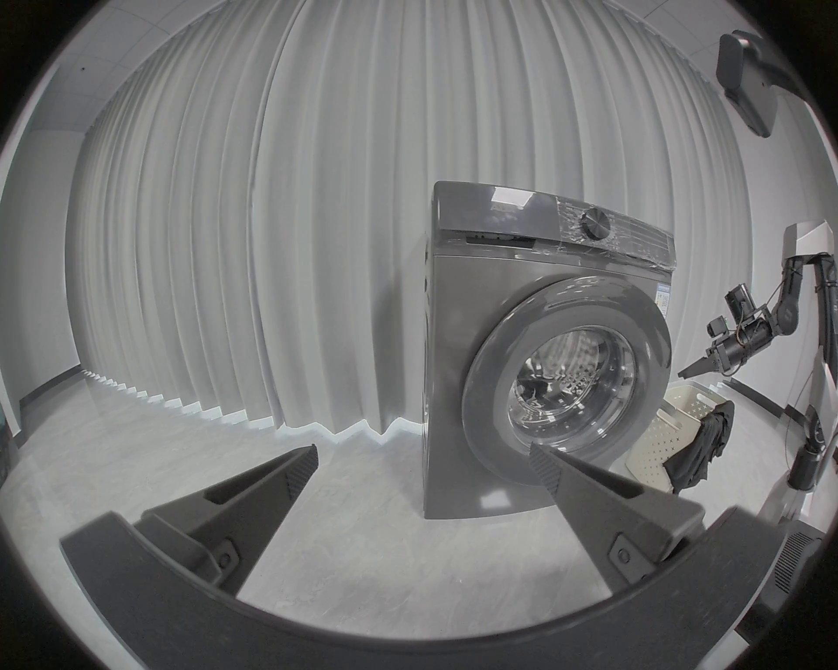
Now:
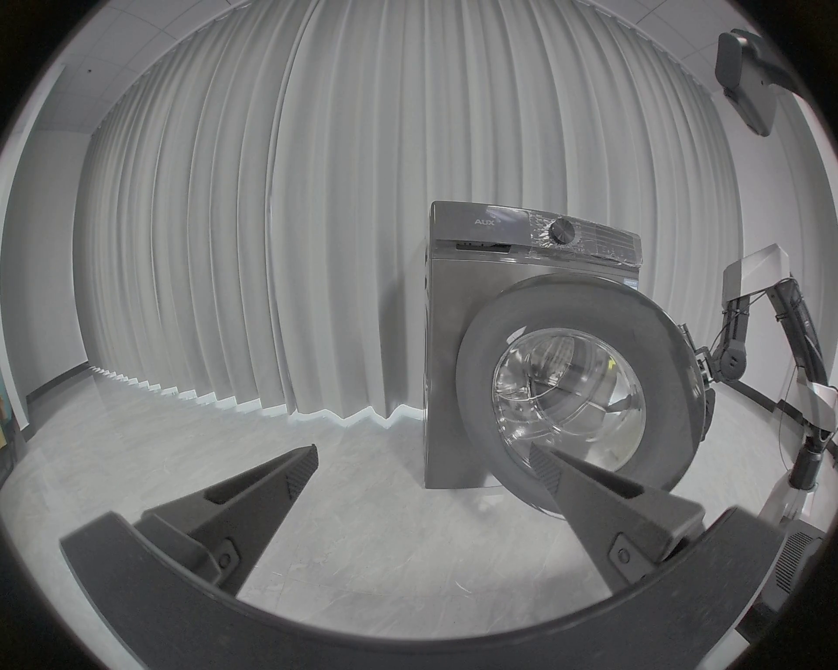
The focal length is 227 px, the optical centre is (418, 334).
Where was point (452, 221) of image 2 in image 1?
[460, 207]
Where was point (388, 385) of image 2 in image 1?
[383, 397]
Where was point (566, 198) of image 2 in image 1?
[582, 190]
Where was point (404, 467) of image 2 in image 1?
[401, 492]
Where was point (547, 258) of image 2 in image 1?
[577, 256]
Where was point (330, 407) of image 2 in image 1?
[320, 420]
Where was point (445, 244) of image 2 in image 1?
[452, 235]
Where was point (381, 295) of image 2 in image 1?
[374, 299]
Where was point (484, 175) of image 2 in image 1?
[491, 163]
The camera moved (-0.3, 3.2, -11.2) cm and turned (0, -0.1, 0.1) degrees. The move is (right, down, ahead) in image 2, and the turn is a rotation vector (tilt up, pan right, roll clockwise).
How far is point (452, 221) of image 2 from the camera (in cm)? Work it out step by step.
Match in image 1: (460, 207)
Lens distortion: too large to triangulate
Depth by eye ≈ 44.4 cm
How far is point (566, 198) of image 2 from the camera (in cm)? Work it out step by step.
Match in image 1: (582, 190)
Lens distortion: too large to triangulate
Depth by eye ≈ 77.5 cm
